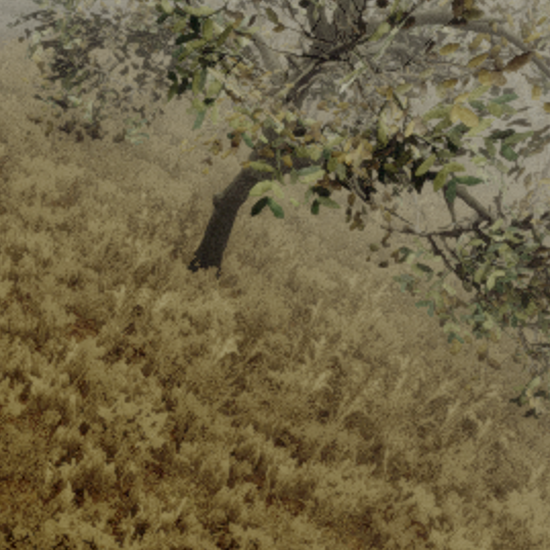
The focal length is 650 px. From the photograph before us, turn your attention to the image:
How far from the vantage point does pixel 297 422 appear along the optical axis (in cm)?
645

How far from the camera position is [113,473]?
16.4 ft

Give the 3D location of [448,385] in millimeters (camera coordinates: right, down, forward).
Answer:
(1875, 1270, 7949)

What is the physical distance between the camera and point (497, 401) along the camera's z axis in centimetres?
925

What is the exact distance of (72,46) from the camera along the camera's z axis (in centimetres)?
939

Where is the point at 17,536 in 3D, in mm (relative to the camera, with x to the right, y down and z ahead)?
(-1675, 1699, 3952)

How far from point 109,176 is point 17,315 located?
4.00 metres

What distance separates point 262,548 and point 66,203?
6.14 meters

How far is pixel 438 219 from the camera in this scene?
14.1 meters

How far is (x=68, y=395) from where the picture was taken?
550 centimetres

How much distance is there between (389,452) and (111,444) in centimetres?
300

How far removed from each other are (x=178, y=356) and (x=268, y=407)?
3.45ft

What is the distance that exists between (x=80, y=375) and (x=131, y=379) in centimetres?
50

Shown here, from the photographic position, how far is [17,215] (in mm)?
8054

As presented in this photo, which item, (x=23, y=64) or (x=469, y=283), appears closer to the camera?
(x=469, y=283)

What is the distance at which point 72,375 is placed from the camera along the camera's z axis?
19.9ft

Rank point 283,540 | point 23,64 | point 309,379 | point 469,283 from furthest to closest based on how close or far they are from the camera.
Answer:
point 23,64 → point 469,283 → point 309,379 → point 283,540

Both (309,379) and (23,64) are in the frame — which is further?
(23,64)

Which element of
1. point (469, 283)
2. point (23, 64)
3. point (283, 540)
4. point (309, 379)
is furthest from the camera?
point (23, 64)

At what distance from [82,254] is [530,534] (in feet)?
18.4

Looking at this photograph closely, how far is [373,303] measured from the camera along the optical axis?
368 inches

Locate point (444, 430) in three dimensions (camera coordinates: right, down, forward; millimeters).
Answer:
(1826, 1777, 7905)

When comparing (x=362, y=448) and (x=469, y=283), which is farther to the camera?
(x=469, y=283)
